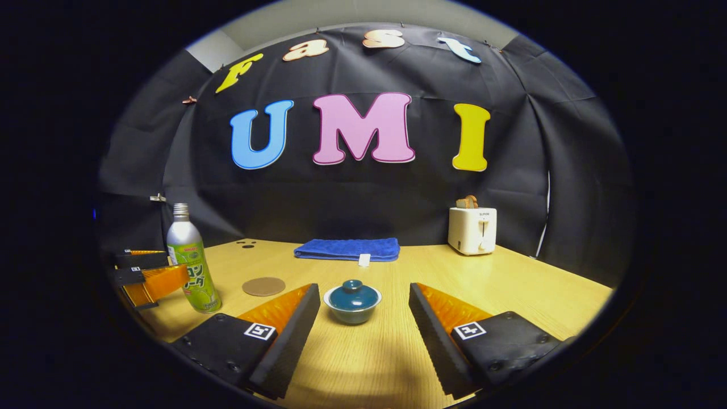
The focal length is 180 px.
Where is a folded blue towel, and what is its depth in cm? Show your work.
Position in the image: (347, 249)
Opposite edges: (294, 249), (400, 249)
Apparent span = 400 − 294 = 106 px
True span ≈ 36.4 cm
Distance from the camera = focal length × true span ÷ apparent span = 180 × 36.4 ÷ 106 = 61.8 cm
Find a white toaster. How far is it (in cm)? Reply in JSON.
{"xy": [472, 229], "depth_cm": 49.3}
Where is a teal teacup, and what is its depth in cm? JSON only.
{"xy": [352, 300], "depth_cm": 21.2}
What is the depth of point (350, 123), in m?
0.601
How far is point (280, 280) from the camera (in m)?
0.366
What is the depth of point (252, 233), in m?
0.750
